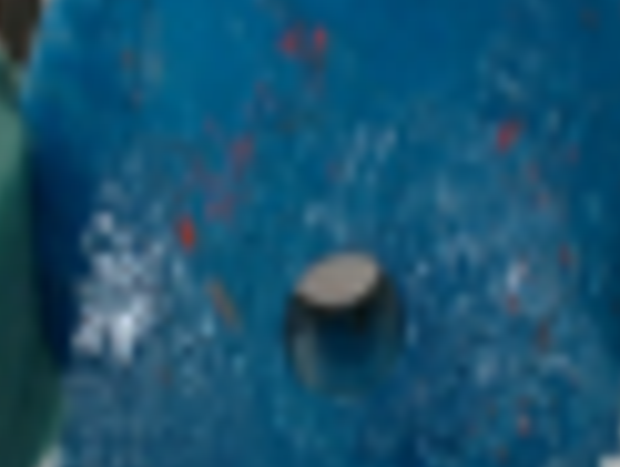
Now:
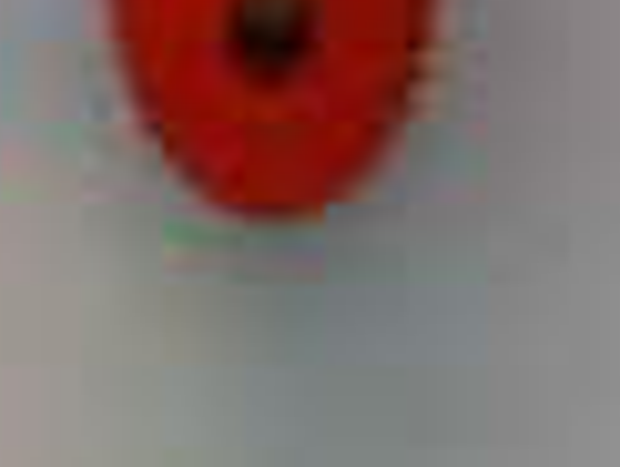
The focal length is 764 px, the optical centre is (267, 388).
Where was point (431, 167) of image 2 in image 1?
out of view
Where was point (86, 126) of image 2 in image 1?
out of view
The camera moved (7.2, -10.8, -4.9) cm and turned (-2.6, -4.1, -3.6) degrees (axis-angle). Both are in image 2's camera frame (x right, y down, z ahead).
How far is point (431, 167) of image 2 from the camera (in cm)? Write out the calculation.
Same point in image 1: out of view, so can't triangulate
Estimated depth ~ 29.9 cm
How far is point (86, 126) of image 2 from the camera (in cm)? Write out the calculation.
Same point in image 1: out of view, so can't triangulate
Estimated depth ~ 29.7 cm
